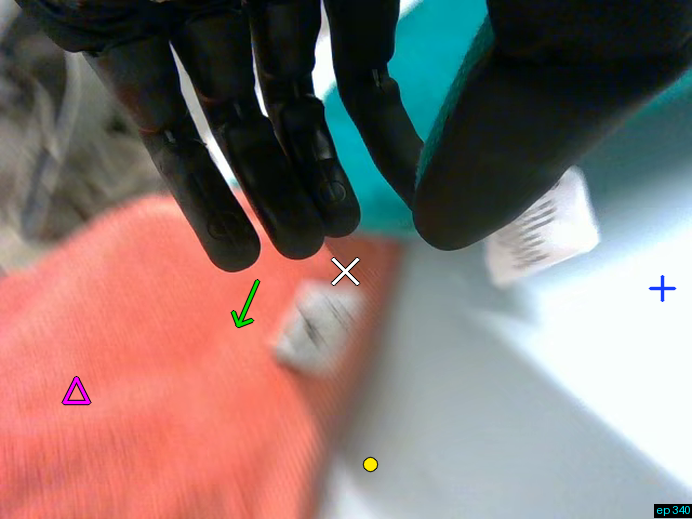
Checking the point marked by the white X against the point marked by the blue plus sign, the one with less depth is the point marked by the blue plus sign.
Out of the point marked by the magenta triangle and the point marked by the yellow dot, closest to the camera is the point marked by the yellow dot.
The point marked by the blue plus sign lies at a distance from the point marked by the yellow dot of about 4.7 inches.
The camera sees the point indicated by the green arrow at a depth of 9.1 inches.
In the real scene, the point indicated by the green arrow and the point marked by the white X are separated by 2.6 inches, point to point.
